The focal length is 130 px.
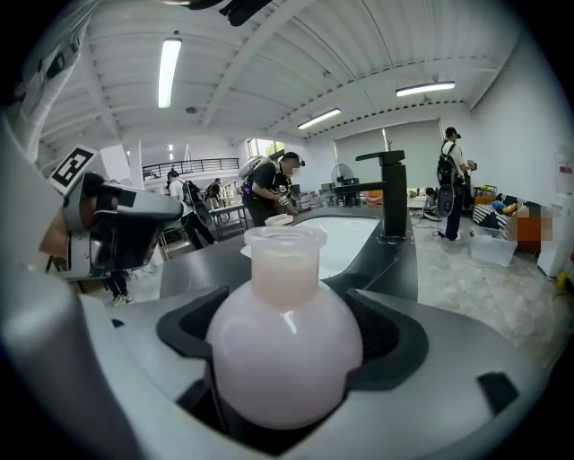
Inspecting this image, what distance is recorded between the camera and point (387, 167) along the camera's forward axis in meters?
0.216

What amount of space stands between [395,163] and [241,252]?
391mm

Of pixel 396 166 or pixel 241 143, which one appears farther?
pixel 241 143

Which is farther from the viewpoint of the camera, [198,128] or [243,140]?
[243,140]

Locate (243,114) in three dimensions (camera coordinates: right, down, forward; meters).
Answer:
(-0.991, -2.561, 2.535)

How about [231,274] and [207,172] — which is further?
[207,172]

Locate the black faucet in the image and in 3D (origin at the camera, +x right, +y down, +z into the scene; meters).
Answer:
(387, 193), at (0.204, -0.063, 0.230)

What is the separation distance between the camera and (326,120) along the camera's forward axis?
3.311 metres

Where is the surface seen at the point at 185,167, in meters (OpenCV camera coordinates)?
(-5.832, -3.321, 6.375)

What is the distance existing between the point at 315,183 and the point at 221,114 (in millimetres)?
3882

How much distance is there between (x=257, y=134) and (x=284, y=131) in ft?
3.172

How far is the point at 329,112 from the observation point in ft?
7.818

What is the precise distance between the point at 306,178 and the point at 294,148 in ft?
4.641

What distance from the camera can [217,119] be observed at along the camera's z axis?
249.2cm

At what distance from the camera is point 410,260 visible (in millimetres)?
167

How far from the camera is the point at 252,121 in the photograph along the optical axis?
2.948 meters

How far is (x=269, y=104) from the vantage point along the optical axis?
2.342 metres

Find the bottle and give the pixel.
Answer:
[285, 354]

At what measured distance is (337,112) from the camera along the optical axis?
92.31 inches
